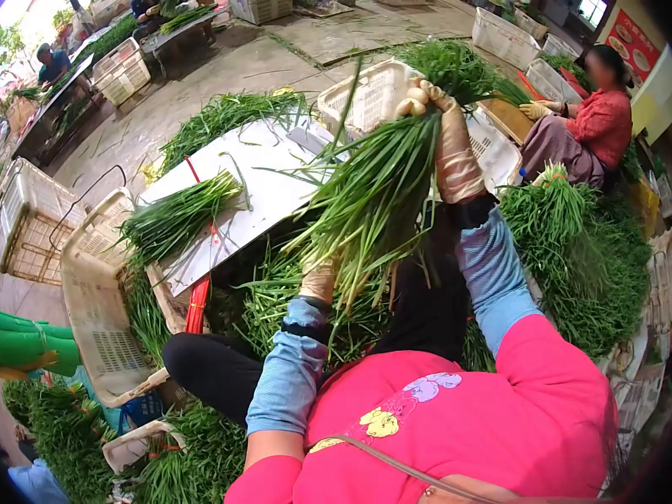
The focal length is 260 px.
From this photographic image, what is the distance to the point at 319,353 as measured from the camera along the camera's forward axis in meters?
0.425

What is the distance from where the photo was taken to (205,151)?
0.744 metres

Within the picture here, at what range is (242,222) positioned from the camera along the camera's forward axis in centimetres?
67.7

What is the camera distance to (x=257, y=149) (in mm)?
752

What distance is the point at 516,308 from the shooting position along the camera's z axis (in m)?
0.281

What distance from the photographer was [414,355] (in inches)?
16.09

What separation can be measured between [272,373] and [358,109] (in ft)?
3.329

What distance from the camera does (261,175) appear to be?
2.354 ft

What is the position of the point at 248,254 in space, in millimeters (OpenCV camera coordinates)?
(-243, 9, 688)

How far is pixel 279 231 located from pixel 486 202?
20.91 inches

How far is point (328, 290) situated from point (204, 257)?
1.287 feet

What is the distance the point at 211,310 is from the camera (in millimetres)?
881

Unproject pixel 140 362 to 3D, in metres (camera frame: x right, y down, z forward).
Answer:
(-0.804, 0.480, 0.770)

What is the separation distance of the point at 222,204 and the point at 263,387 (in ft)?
1.609

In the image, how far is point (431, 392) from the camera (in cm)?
24.4

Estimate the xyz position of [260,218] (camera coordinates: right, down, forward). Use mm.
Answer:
(-207, -91, 681)

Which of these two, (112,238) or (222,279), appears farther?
(112,238)

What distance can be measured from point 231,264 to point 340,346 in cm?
37.0

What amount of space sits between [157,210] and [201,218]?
15.0 centimetres

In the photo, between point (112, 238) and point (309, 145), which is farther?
point (112, 238)
